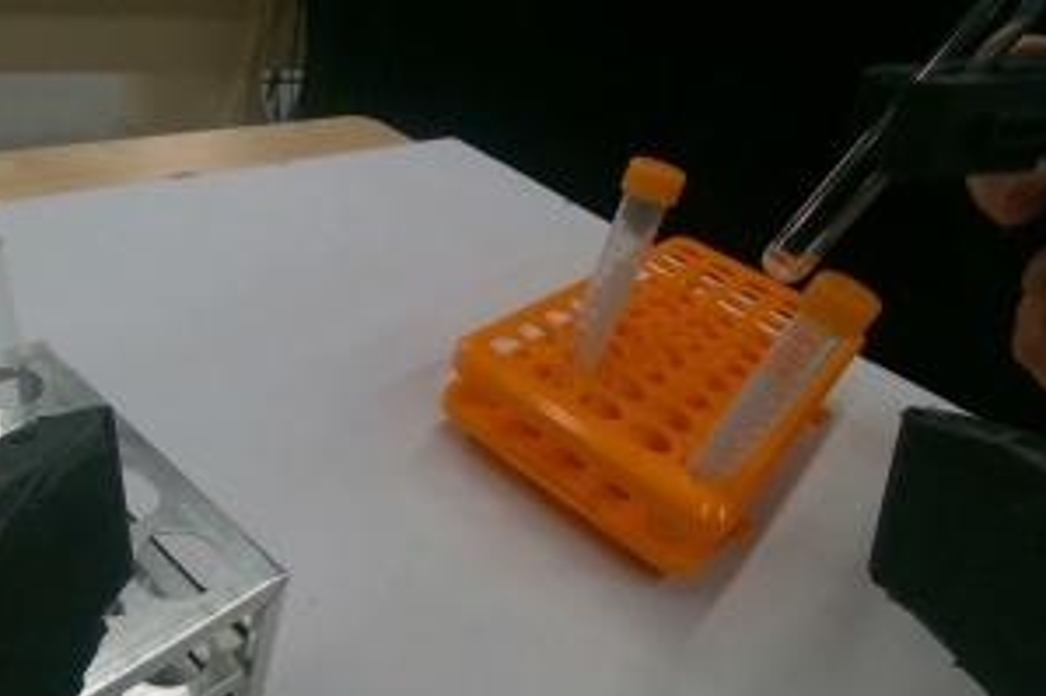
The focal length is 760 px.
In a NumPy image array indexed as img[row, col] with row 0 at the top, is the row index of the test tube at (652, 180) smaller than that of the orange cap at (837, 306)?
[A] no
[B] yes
B
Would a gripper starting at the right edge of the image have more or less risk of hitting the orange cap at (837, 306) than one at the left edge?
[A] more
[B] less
A
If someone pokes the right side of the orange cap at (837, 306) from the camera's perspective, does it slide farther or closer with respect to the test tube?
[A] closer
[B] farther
A
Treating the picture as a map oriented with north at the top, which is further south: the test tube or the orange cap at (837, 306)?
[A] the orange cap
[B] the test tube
A
